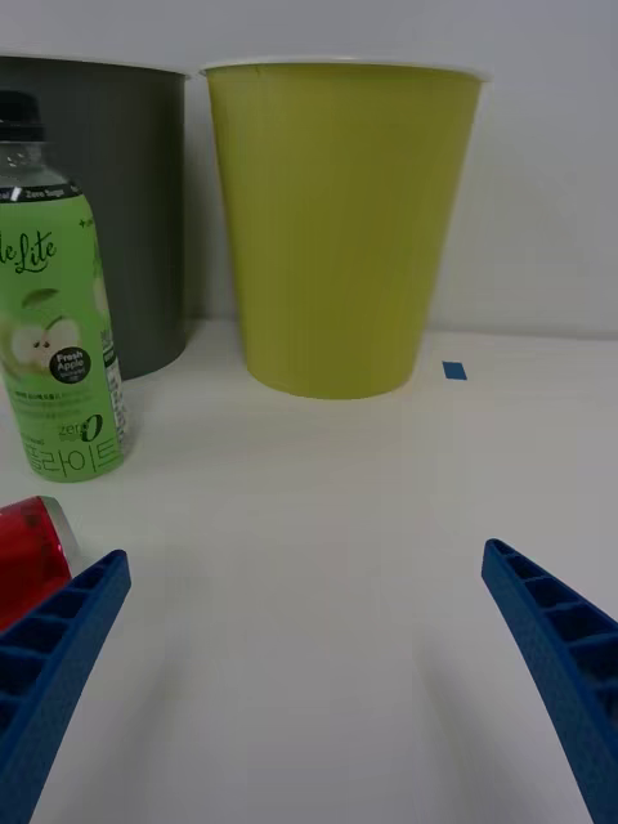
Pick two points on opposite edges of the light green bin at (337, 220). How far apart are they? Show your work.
Actual span ≈ 22.7 cm
Edge pixels: (343, 61), (343, 399)
Apparent span = 399 - 61 = 338 px
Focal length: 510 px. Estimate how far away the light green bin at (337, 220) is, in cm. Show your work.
Distance from the camera = focal length · actual span / apparent span = 510 · 22.7 / 338 = 34.3 cm
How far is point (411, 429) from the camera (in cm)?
37.6
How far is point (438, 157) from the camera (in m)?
0.330
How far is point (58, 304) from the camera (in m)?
0.258
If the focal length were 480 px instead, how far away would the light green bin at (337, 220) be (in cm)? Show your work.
Distance from the camera = focal length · actual span / apparent span = 480 · 22.7 / 338 = 32.2 cm
